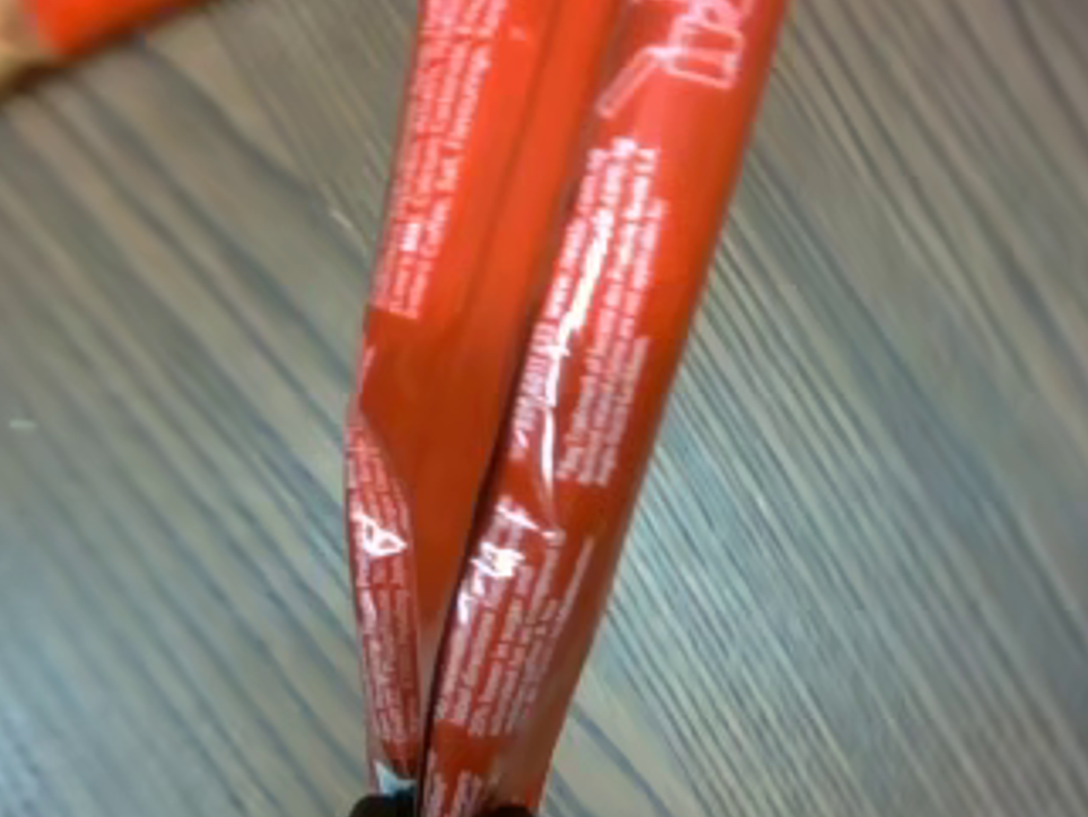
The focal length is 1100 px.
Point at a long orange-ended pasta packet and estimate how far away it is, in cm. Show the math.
Location: (489, 754)
Endpoints: (536, 328), (676, 368)
Size in pixels = sqrt((676 - 536)^2 + (368 - 328)^2) = 146 px
True size ≈ 1.2 cm
Depth = focal length * true size / size in pixels = 1100 * 1.2 / 146 = 9.0 cm
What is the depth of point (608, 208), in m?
0.084
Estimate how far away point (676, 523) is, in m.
0.237
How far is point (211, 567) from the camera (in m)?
0.237
